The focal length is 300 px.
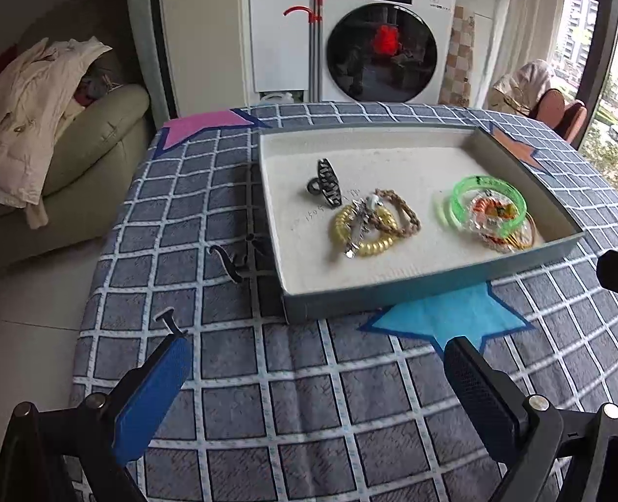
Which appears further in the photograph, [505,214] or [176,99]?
[176,99]

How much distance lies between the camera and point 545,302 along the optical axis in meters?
0.20

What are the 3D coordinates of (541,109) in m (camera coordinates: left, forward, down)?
(-0.775, 0.704, -0.473)

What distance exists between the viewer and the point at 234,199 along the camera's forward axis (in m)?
0.28

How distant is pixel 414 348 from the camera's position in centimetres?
18.0

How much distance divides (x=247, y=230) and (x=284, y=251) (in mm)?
40

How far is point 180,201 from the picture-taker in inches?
11.27

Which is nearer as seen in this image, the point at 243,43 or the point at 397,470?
the point at 397,470

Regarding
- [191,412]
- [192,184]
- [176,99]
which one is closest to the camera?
[191,412]

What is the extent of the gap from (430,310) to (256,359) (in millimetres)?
123

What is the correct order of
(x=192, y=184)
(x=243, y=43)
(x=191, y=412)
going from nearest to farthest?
(x=191, y=412) → (x=192, y=184) → (x=243, y=43)

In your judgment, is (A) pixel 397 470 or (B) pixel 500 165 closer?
(A) pixel 397 470

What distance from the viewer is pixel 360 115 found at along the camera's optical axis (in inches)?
16.26

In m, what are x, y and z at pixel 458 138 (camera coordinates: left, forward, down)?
(-0.198, 0.347, -0.150)

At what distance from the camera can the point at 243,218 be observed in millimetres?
261

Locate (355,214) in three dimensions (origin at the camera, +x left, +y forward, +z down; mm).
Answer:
(-37, 241, -30)

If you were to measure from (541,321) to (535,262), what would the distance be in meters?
0.05

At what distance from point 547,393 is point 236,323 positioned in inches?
8.91

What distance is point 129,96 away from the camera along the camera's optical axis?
2.530 feet

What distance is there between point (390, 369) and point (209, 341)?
0.384 ft

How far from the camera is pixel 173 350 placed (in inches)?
3.71

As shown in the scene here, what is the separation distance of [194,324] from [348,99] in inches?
50.26

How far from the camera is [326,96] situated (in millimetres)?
1202
